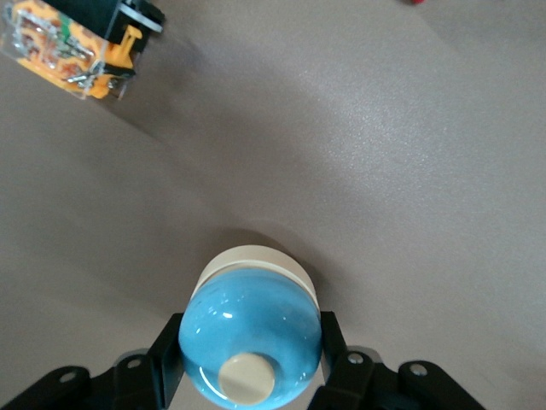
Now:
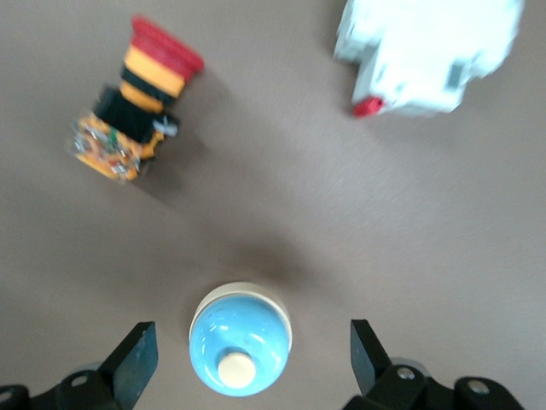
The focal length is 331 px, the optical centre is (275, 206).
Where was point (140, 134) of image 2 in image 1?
[102, 23]
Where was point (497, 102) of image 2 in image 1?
out of view
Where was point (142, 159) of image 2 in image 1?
[109, 64]
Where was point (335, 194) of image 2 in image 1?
[382, 120]
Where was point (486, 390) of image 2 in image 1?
on the gripper
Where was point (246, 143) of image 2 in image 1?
[258, 49]
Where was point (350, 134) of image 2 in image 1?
[405, 31]
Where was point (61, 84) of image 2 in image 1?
out of view
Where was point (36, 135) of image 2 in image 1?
out of view
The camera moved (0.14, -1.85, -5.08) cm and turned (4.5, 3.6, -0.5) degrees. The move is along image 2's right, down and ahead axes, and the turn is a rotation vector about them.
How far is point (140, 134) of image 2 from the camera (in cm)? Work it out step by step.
Same point in image 1: (102, 23)
Lens distortion: small
Corrected for the turn = (102, 23) rotated by (-4.5, -3.6, 0.5) degrees = (84, 48)
Parallax in y = 48 - 134 = -86 px
Pixels from centre = 48 - 206 = -158 px
Depth = (focal length * move down - pixels from centre * move ahead) / parallax = (331 * (-1.85) - (-158) * (-5.08)) / (-86) = (-612.35 - 802.64) / (-86) = -1414.99 / (-86) = 16.5 cm
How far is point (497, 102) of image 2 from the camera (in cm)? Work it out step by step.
Same point in image 1: out of view, so can't triangulate
Estimated depth ≈ 19.4 cm
